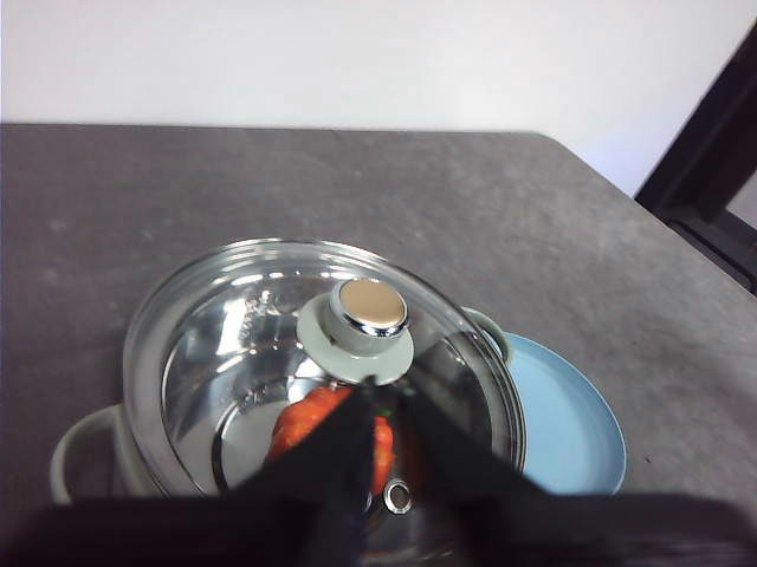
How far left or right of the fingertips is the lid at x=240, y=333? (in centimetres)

10.3 centimetres left

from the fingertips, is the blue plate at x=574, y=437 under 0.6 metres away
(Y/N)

Y

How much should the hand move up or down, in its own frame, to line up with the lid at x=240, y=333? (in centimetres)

9.3 centimetres down

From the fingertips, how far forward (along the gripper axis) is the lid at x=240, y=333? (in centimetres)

~22.7 centimetres

